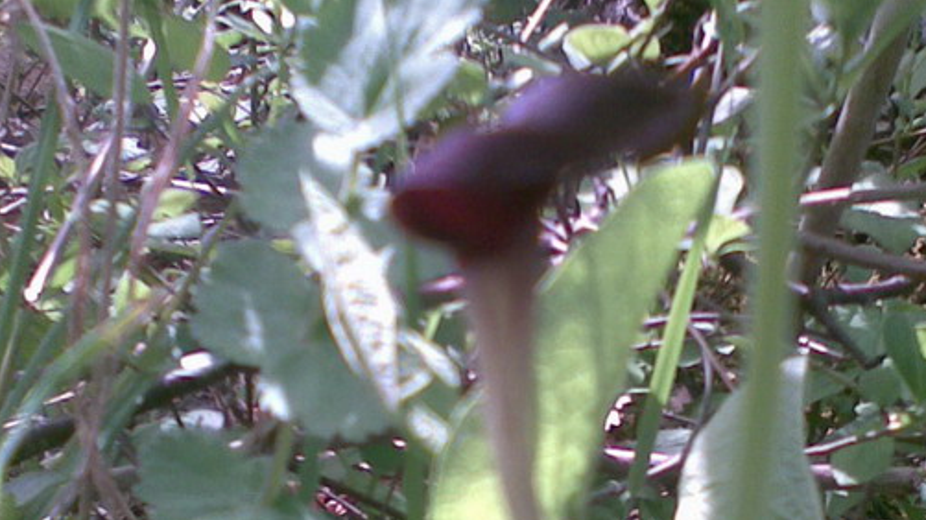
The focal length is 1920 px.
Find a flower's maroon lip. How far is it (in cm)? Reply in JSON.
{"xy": [539, 155], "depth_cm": 14.7}
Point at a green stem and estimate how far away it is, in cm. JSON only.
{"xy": [668, 349], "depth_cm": 20.6}
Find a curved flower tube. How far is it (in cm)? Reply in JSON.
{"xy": [510, 268], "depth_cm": 15.1}
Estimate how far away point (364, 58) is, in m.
0.22
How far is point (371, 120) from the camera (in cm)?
21.2
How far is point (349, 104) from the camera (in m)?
0.21
